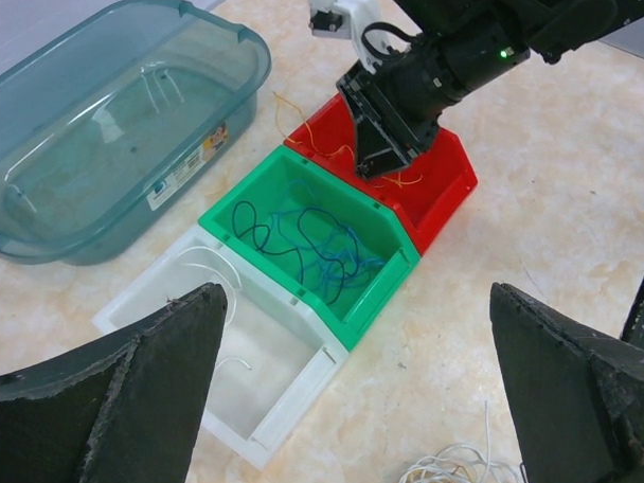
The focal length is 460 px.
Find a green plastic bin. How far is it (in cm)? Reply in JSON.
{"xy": [324, 240], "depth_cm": 49.8}
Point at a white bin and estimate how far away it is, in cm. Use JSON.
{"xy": [278, 341], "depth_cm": 44.7}
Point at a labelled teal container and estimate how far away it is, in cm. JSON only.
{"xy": [53, 164], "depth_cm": 55.2}
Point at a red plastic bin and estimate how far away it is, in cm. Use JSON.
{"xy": [425, 183], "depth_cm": 54.1}
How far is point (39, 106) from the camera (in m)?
0.554
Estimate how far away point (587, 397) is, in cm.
8.5
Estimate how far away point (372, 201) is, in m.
0.437
